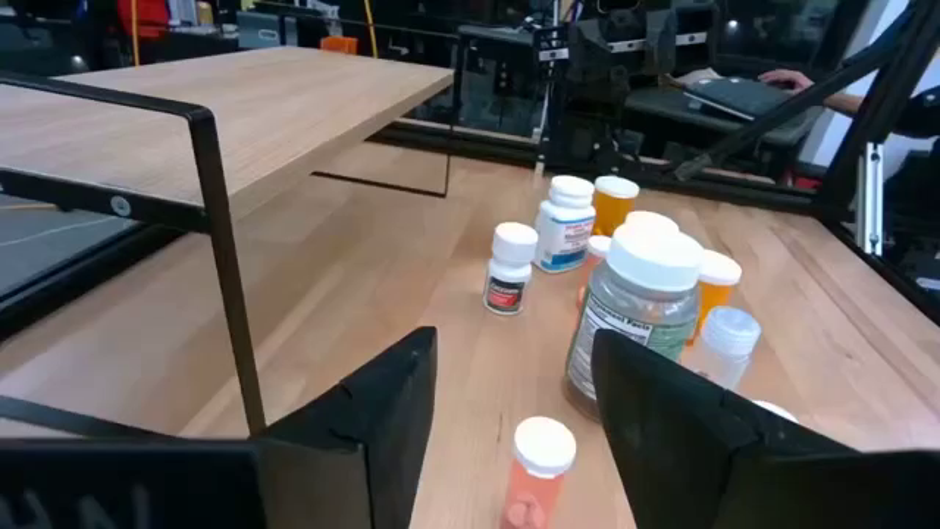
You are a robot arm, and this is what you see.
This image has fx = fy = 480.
Judging by the image, how wide do you think the small white bottle at column 566, row 212 is? Answer in millimetres. -> roughly 50 mm
The small white bottle at column 566, row 212: how long? Answer in millimetres. -> I'd say 89 mm.
How far does the camera sit from the pink-red bottle at column 544, row 440? Answer in millimetres. -> Maybe 200 mm.
From the camera, how far is the small white bottle at column 566, row 212? Answer in millimetres. -> It's about 429 mm away.
